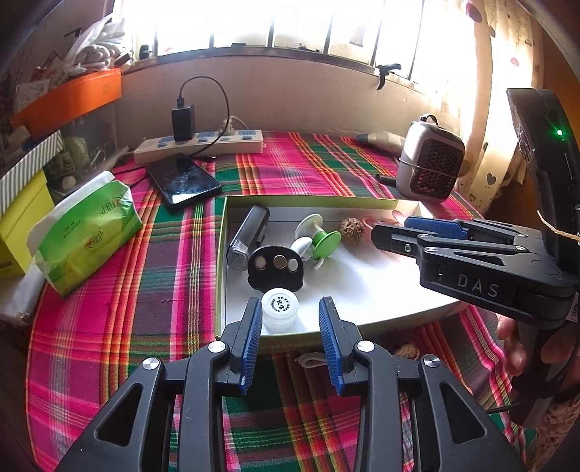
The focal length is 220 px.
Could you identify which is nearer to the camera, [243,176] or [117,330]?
[117,330]

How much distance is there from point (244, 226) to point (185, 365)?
0.140 m

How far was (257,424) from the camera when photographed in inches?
4.35

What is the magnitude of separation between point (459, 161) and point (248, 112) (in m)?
0.469

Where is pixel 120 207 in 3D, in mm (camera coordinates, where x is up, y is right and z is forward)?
(42, -179, 184)

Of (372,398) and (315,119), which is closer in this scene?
(372,398)

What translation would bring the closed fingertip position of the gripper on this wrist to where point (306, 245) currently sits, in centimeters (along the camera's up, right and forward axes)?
(3.6, 1.5, 6.2)

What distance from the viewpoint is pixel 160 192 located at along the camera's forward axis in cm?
25.9

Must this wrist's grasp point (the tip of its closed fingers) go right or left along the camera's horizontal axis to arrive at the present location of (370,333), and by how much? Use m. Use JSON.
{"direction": "right", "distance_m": 0.058}

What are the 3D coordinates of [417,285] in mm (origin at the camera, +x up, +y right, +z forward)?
(-40, 134, 205)

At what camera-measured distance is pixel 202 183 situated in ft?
0.906

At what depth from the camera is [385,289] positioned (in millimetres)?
198

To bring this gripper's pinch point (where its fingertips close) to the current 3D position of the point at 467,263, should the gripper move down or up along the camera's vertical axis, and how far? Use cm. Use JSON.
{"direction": "up", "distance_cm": 2.8}

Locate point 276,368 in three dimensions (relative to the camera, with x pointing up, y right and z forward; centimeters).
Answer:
(-8.5, -0.9, 14.1)

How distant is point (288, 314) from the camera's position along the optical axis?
14.9 centimetres

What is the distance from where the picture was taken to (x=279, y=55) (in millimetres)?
384

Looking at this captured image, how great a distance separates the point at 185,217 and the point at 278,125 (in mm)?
397

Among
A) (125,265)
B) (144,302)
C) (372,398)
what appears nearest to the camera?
(372,398)

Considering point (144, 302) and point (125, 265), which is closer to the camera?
point (144, 302)

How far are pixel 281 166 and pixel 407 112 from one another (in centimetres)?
50.6

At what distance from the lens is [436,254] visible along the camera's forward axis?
3.37 inches

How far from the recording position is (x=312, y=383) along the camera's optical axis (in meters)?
0.135

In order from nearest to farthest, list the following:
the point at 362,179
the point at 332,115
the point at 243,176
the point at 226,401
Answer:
the point at 226,401
the point at 243,176
the point at 362,179
the point at 332,115

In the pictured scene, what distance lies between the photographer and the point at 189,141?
0.357 metres

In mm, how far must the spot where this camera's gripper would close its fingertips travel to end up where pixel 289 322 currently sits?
26

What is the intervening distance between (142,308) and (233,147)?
31.5 cm

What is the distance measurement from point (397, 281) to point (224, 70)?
0.543 metres
